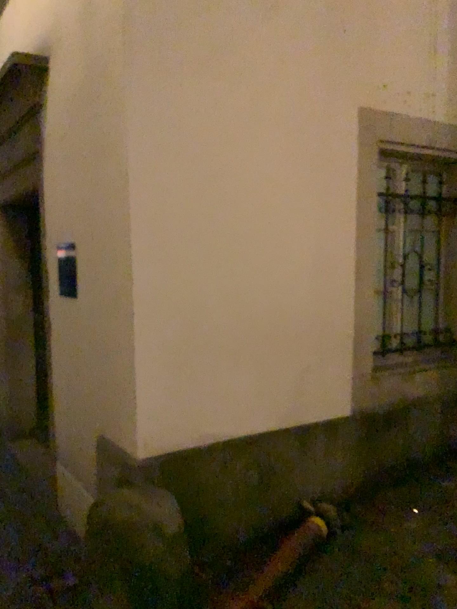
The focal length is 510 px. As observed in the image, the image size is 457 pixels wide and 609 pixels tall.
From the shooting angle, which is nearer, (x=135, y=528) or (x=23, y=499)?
(x=135, y=528)

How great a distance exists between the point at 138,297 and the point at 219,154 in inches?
27.4

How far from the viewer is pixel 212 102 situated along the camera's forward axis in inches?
84.0

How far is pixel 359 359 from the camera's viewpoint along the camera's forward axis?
2711 millimetres

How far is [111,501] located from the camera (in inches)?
77.1

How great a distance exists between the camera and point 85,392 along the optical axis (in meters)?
2.58

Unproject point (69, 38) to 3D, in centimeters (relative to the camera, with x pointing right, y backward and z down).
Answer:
(-77, -248, -126)

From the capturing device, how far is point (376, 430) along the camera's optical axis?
274 cm

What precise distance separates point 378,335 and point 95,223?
5.76ft

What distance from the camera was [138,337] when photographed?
6.76 feet

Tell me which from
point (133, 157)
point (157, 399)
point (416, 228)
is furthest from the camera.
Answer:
point (416, 228)

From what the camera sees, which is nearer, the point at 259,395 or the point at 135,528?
the point at 135,528

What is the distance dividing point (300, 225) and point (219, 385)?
0.83 metres

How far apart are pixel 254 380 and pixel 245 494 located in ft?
1.71

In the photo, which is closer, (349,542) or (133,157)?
(133,157)

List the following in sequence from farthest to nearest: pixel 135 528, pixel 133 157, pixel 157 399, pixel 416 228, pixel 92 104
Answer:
pixel 416 228 → pixel 92 104 → pixel 157 399 → pixel 133 157 → pixel 135 528

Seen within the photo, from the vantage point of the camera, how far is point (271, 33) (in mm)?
2238

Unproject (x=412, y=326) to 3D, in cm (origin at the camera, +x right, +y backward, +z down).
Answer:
(115, -319, 17)

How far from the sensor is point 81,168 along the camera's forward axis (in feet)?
8.04

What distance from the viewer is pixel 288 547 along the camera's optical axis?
2.11 m

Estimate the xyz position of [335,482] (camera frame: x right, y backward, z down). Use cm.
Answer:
(55, -261, 94)

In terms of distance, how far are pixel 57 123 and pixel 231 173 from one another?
1.12m

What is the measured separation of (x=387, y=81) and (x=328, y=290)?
1.12 meters
